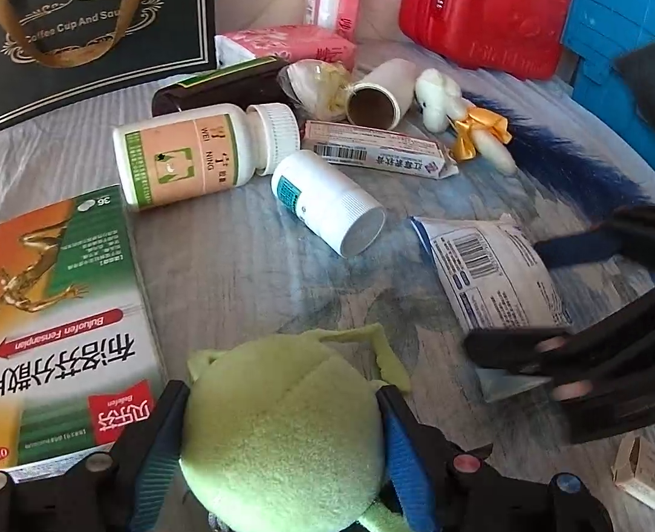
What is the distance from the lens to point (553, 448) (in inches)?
5.40

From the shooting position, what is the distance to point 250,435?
89mm

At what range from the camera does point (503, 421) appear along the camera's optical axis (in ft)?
0.47

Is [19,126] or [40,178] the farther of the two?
[19,126]

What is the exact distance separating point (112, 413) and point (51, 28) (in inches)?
14.07

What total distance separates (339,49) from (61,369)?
340 millimetres

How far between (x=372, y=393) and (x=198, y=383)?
0.176 ft

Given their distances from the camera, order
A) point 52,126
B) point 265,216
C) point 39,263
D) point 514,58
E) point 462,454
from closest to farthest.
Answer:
1. point 462,454
2. point 39,263
3. point 265,216
4. point 52,126
5. point 514,58

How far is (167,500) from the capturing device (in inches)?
4.08

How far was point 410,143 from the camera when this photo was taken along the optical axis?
0.820 ft

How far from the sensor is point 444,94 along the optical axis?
0.27 m

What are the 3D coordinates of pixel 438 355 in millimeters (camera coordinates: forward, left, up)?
(163, -52, -40)

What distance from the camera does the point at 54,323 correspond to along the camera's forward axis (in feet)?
0.40

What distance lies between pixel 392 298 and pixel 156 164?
0.445 ft

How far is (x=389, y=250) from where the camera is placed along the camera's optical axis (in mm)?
200

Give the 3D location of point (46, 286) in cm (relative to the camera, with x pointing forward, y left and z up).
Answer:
(13.2, 12.5, -0.7)

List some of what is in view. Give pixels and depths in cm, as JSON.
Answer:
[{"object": "green plush", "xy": [283, 442], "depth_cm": 8.8}]

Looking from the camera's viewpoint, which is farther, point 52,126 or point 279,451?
point 52,126
